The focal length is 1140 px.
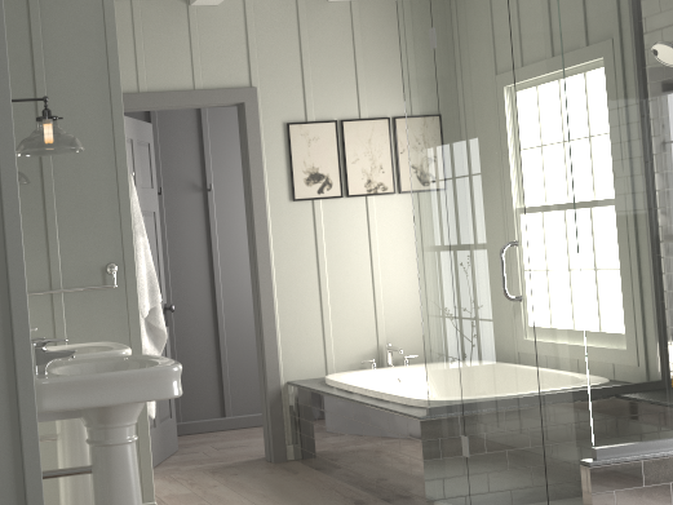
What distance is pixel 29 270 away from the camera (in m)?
5.19

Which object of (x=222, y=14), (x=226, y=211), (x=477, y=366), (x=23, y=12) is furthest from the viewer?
(x=226, y=211)

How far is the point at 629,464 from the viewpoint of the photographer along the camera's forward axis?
13.5 ft

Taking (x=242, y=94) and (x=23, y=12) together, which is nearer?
(x=23, y=12)

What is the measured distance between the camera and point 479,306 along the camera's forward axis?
4743mm

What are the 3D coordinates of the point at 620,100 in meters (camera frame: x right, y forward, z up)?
(0.96, 4.18, 0.53)

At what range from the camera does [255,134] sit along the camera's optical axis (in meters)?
6.68

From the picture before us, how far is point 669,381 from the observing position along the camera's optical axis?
4230 mm

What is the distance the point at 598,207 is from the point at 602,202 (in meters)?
0.02

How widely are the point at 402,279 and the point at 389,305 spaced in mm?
176

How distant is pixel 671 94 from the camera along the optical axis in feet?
14.0

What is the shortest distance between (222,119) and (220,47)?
54.7 inches

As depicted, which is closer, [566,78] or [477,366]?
[566,78]

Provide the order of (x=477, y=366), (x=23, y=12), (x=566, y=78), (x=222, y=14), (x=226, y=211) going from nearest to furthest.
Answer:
(x=566, y=78), (x=477, y=366), (x=23, y=12), (x=222, y=14), (x=226, y=211)

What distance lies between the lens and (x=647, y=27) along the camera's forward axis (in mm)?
4222

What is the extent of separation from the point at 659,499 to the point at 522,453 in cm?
55

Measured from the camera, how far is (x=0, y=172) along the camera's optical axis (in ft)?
11.3

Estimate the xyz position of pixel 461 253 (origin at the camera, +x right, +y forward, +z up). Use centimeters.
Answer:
(50, 484, -1)

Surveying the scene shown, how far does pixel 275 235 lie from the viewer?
22.1 ft

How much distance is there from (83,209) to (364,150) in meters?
2.17

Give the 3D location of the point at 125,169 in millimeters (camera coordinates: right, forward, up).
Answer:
(-995, 5367, 396)

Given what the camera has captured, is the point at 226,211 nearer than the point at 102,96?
No

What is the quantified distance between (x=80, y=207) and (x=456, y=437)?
6.51ft
